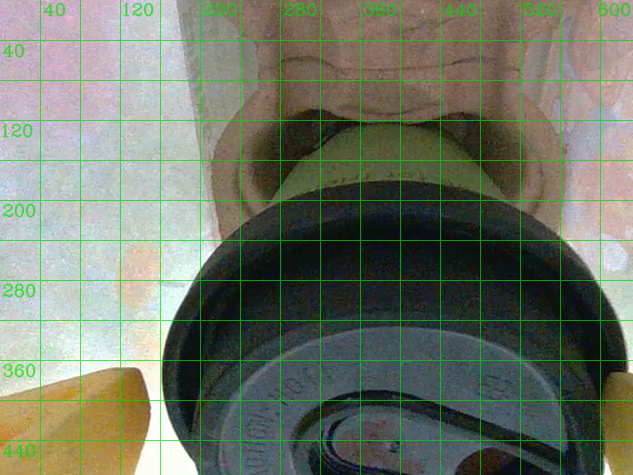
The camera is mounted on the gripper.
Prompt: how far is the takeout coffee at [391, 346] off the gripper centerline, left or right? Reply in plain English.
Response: Taken left-right from the claw, the takeout coffee at [391, 346] is located 2 mm to the right.

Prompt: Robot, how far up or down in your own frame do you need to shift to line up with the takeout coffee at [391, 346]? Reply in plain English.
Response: To bring the jaws onto the takeout coffee at [391, 346] vertically in the wrist view, the gripper should travel 23 mm up.

